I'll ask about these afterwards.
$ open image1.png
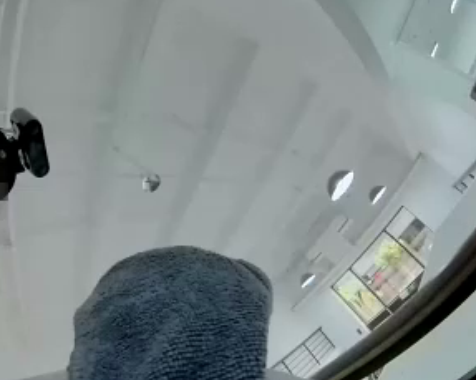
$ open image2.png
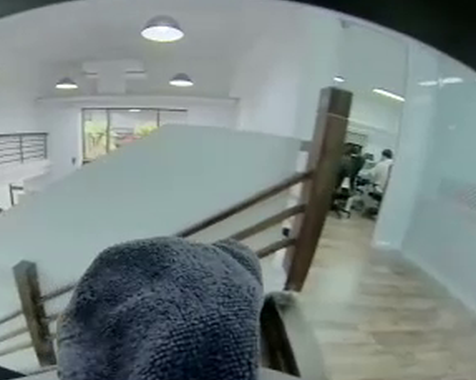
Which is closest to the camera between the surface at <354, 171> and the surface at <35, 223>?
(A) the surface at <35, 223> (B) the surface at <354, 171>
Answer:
(A)
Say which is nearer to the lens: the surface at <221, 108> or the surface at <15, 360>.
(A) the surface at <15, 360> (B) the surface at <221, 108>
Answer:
(A)
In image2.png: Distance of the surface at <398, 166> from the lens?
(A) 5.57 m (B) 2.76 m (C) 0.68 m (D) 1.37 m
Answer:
(B)
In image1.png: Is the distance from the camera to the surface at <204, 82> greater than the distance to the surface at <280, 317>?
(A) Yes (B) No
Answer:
(B)
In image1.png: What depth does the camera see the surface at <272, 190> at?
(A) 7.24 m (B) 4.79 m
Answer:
(B)
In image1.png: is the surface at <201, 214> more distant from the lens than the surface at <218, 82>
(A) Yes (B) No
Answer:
(A)
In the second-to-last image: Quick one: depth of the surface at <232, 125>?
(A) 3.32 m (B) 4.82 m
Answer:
(A)
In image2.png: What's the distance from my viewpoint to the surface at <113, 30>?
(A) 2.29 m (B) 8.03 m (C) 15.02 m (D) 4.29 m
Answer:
(D)
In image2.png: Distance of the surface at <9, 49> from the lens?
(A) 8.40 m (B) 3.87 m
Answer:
(B)
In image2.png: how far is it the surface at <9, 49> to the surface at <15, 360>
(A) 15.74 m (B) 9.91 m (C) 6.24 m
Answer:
(C)
